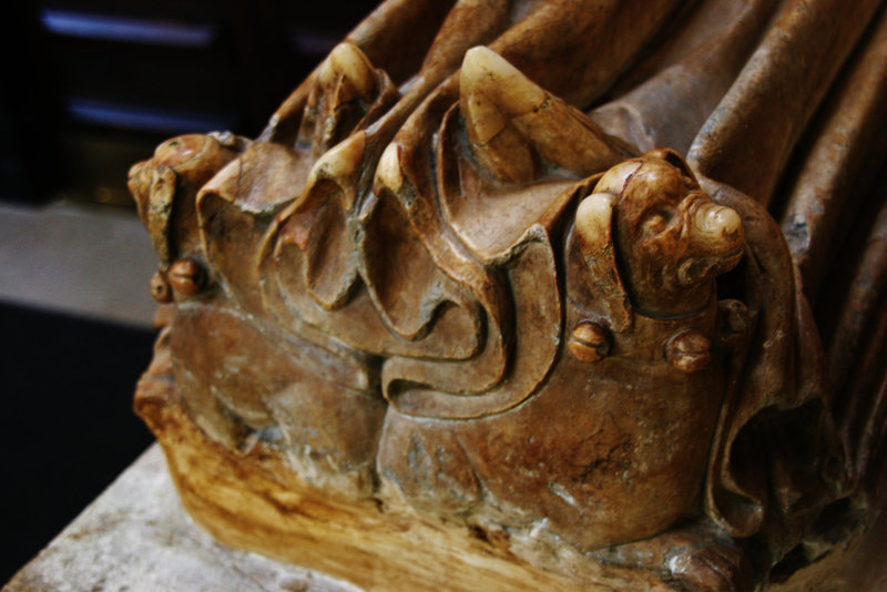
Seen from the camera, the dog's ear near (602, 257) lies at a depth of 97 centimetres.
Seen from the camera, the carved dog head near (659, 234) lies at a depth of 96 centimetres.
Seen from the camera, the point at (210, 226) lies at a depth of 114 centimetres.
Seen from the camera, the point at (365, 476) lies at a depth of 118 centimetres.
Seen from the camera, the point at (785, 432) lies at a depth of 112 centimetres.
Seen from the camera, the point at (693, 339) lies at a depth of 100 centimetres.
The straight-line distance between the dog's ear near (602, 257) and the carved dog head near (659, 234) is 4 centimetres.
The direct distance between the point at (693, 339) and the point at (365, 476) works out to 32 centimetres.
